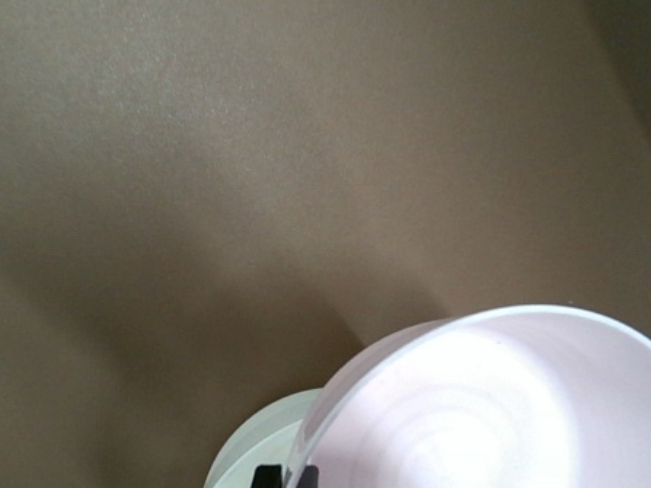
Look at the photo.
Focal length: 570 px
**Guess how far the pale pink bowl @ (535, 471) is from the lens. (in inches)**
The camera is 7.1 in from the pale pink bowl @ (535, 471).

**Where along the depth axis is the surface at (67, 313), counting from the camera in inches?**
7.9 in from the camera.

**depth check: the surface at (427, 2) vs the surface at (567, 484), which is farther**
The surface at (427, 2) is deeper.

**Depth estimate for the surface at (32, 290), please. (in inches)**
The depth is 7.8 in.

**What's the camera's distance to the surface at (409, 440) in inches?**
Approximately 7.0 in.

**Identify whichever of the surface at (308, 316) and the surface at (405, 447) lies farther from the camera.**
The farther one is the surface at (308, 316).

